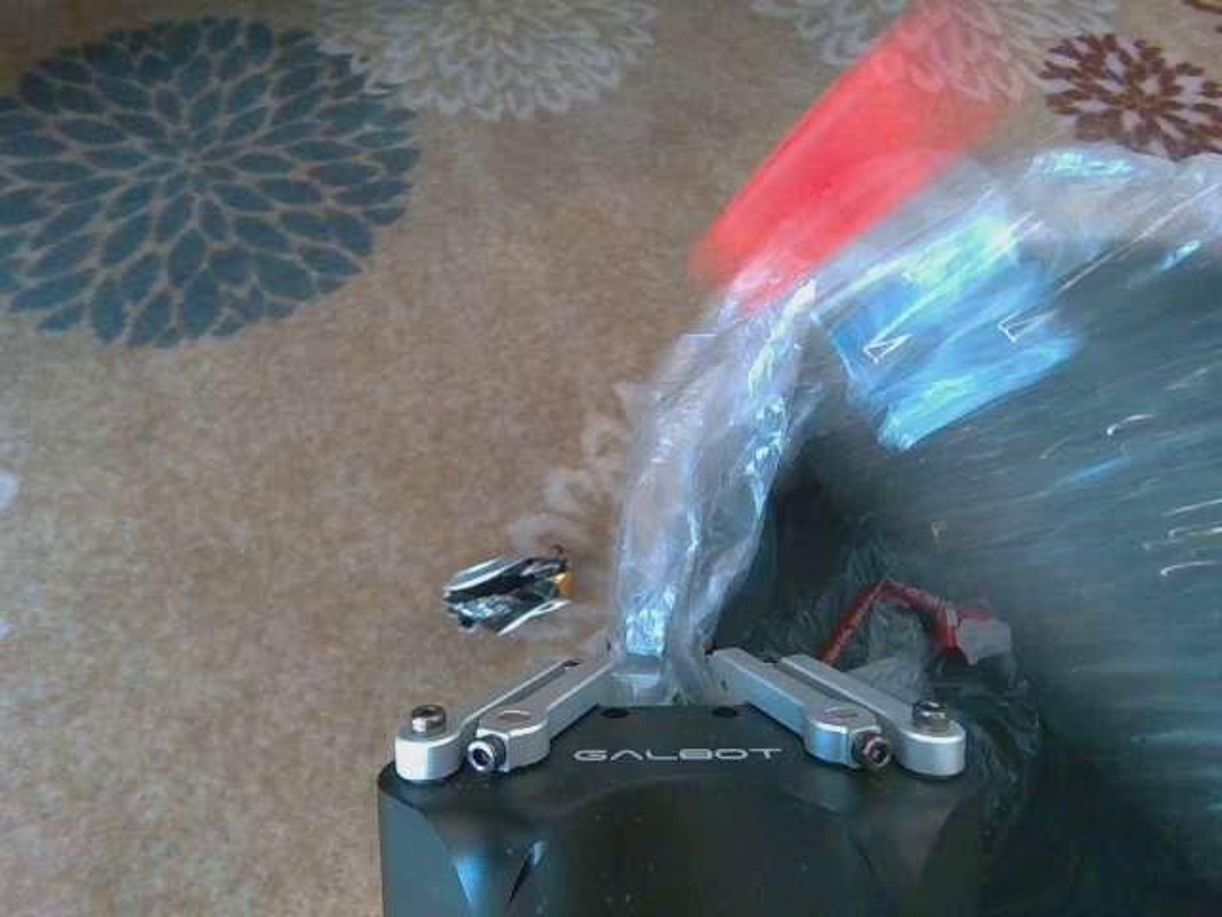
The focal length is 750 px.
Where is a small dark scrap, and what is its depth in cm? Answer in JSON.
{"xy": [508, 589], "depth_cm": 44.7}
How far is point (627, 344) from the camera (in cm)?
59.5
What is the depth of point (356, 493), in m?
0.52
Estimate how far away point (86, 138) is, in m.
0.64
